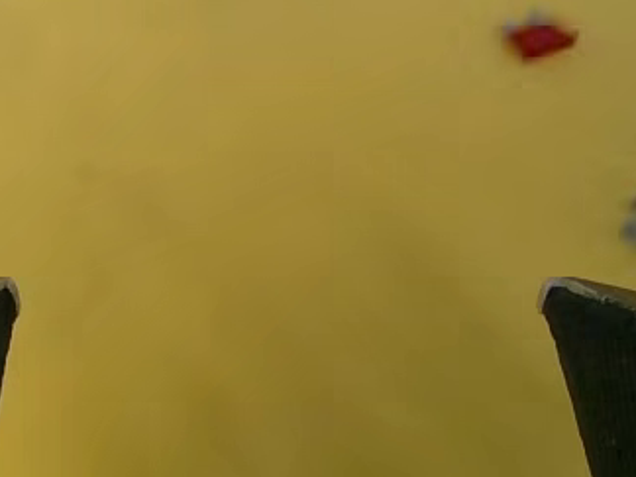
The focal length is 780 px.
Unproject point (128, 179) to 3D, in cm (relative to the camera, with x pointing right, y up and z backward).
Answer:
(-5.8, 1.8, -22.9)

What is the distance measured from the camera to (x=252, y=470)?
155mm

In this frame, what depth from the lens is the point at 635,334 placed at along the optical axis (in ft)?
0.287

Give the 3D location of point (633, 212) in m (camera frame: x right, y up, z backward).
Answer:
(0.082, 0.007, -0.217)

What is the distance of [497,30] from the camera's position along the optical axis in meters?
0.265

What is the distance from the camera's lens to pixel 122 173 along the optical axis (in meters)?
0.231

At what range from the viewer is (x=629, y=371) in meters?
0.088

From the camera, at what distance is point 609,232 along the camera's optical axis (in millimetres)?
213

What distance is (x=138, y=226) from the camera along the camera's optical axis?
0.217 meters

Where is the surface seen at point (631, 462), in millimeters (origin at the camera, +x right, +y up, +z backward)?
(33, -24, -87)

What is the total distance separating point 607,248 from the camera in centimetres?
20.9

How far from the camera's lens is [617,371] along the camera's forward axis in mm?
91
